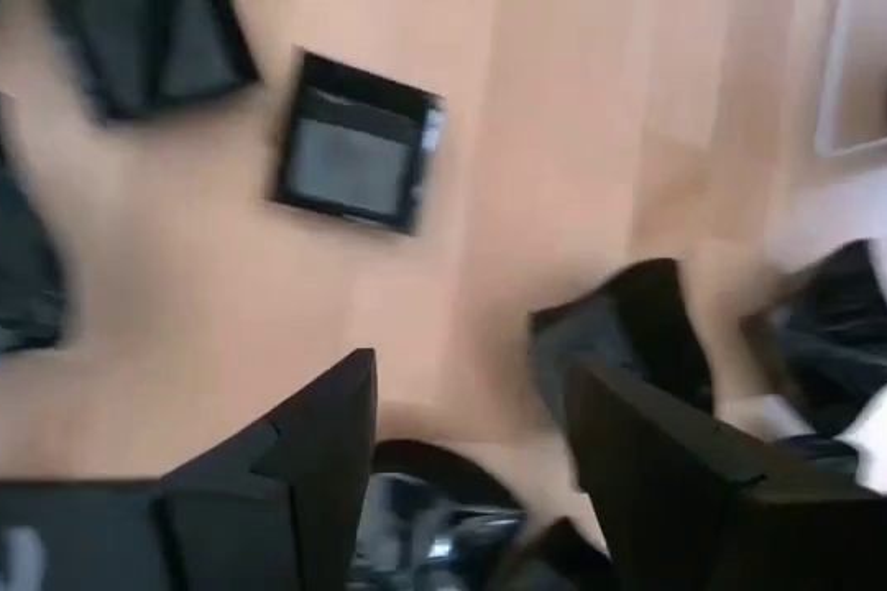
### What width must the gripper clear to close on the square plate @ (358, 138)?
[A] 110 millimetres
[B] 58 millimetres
[B] 58 millimetres

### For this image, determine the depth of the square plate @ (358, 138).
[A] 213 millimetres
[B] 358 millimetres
[A] 213 millimetres

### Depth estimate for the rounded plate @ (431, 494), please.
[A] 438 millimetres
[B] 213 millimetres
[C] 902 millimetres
[B] 213 millimetres

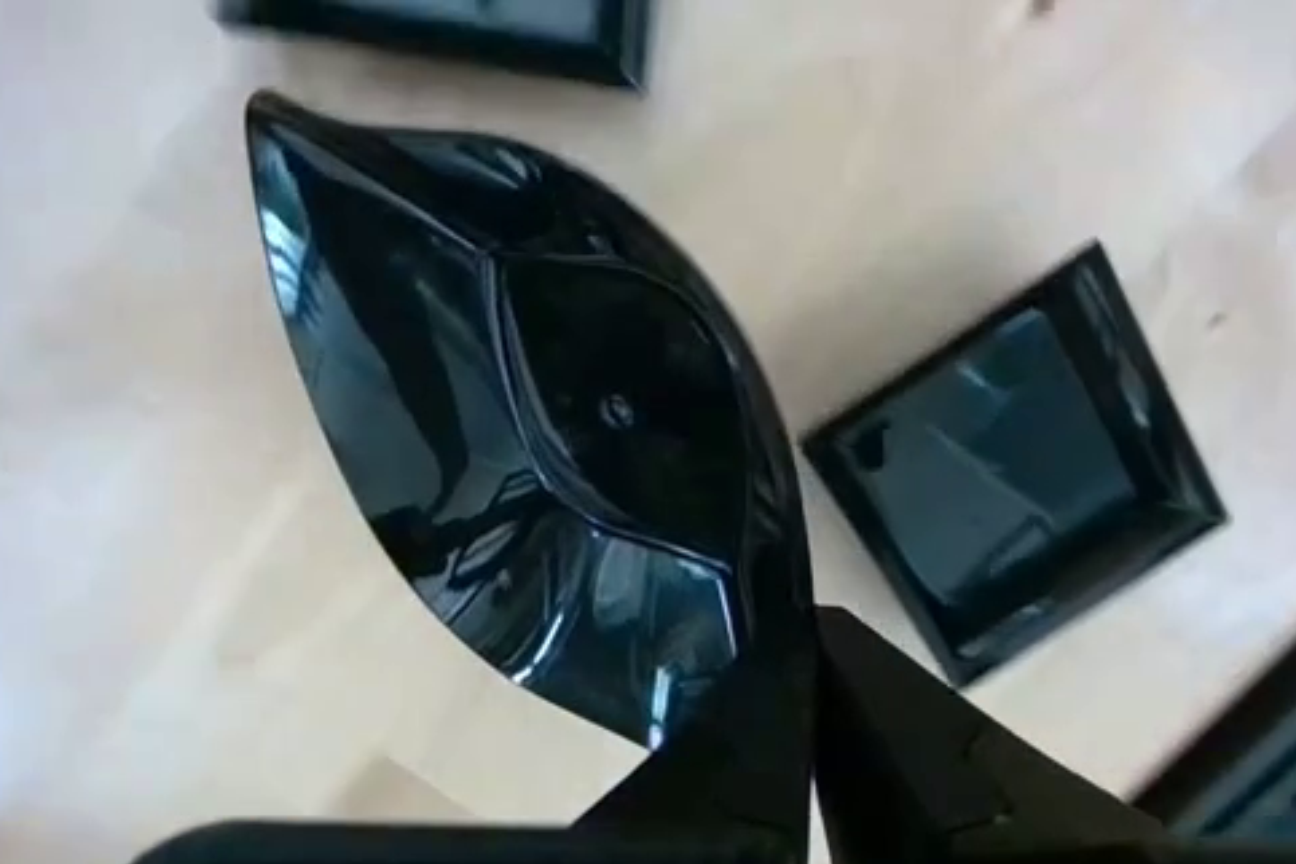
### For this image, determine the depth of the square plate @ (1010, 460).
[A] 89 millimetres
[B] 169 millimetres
[B] 169 millimetres

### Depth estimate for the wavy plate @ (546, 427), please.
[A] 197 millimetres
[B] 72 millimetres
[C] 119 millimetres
[C] 119 millimetres

